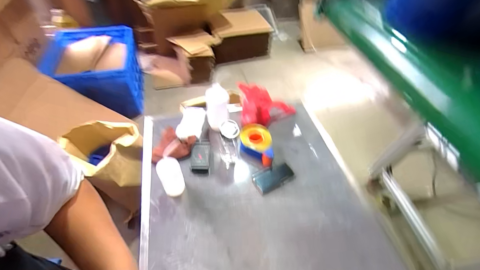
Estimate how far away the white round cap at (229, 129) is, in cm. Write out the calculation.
Edge pixels: (219, 129), (239, 129)
True span: about 7.4 cm
Apparent span = 239 - 219 = 20 px
Focal length: about 220 px
Distance from the camera = focal length * true span / apparent span = 220 * 7.4 / 20 = 81.4 cm
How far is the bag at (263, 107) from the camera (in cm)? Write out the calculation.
Edge pixels: (242, 110), (295, 110)
True span: about 24.9 cm
Apparent span = 295 - 242 = 53 px
Distance from the camera = focal length * true span / apparent span = 220 * 24.9 / 53 = 103.4 cm
